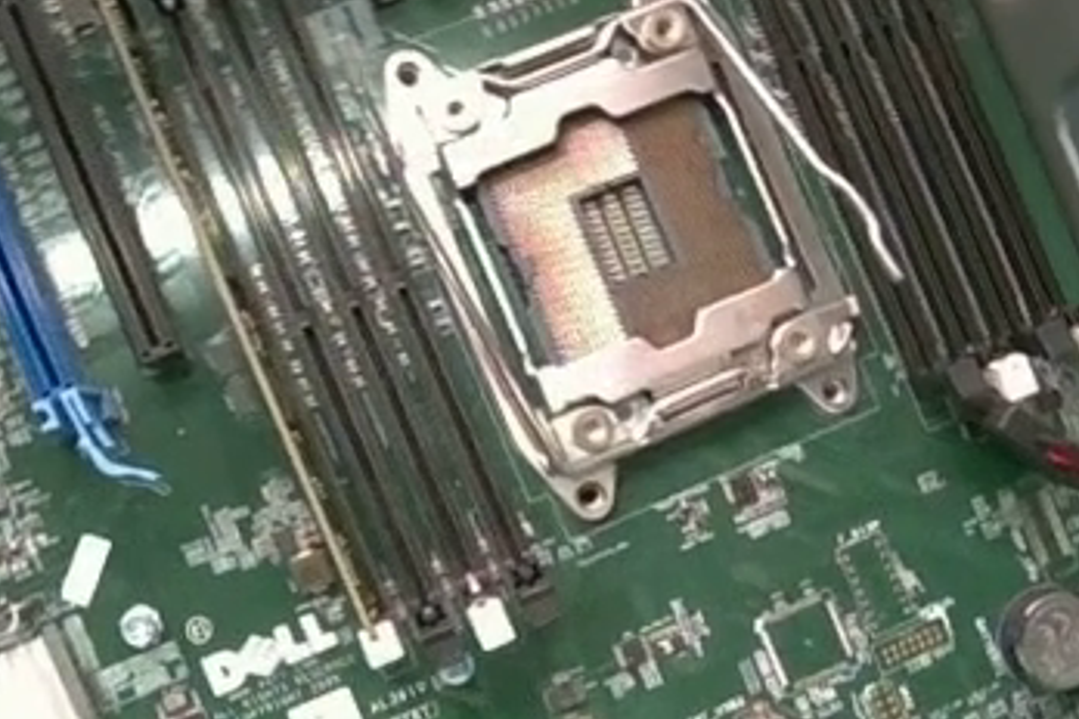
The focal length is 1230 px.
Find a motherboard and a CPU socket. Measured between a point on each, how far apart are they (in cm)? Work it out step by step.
Motherboard: pixel (286, 289), depth: about 24.5 cm
CPU socket: pixel (618, 215), depth: about 25.2 cm
Offset in the image plane: about 6.9 cm
Depth offset = 25.2 - 24.5 = 0.7 cm
Distance = sqrt(offset in the image plane^2 + depth offset^2) = sqrt(6.9^2 + 0.7^2) = 6.9 cm
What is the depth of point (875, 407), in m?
0.257
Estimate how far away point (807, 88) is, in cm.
25.4
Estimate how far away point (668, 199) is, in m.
0.251
